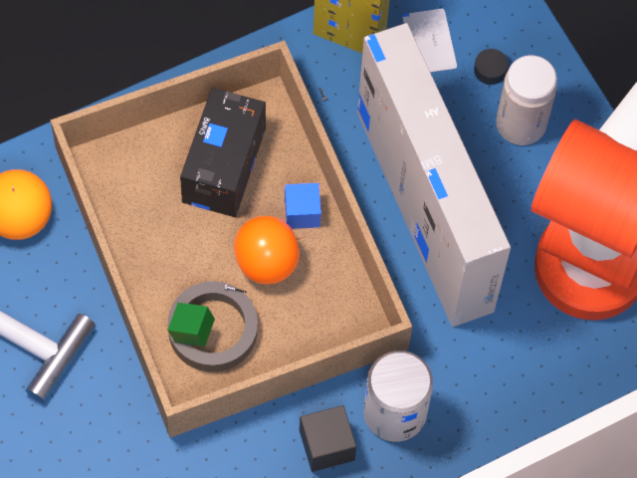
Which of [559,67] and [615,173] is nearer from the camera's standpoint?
[615,173]

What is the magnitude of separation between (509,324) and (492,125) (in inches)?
10.34

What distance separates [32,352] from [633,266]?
70.2 cm

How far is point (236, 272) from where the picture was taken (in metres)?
2.718

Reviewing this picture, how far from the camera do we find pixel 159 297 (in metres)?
2.702

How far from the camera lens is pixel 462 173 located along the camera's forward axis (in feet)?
8.409

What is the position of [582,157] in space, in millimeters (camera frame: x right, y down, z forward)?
(261, -80, 2248)

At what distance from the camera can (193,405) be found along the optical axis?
2.573 meters

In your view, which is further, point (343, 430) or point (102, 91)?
point (102, 91)

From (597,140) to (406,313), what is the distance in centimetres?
51.1

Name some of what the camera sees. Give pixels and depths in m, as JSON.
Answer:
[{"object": "card", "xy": [432, 38], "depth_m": 2.854}, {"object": "block", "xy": [191, 324], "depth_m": 2.624}]

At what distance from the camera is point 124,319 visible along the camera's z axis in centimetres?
266.6

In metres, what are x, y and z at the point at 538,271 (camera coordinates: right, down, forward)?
(0.261, 0.038, 2.699)

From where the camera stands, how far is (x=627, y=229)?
7.359 feet

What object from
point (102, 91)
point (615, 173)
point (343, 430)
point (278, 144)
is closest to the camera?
point (615, 173)

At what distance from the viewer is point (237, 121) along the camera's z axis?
271.3cm

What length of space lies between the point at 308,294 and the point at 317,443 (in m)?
0.209

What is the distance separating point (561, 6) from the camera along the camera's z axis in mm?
3668
